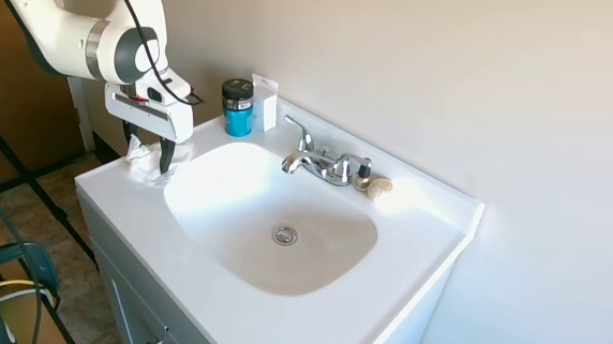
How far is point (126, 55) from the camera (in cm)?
60.6
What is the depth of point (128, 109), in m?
0.80
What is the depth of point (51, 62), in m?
0.63
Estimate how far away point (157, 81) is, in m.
0.72
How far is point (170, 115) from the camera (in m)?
0.73
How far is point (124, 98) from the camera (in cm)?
79.2
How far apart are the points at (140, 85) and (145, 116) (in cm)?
7.9
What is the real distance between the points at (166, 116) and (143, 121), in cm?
6.7
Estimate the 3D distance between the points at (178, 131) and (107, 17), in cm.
21.9
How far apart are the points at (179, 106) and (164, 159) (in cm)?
13.0
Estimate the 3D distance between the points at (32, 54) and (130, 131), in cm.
25.0
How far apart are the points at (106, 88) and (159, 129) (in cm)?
14.1
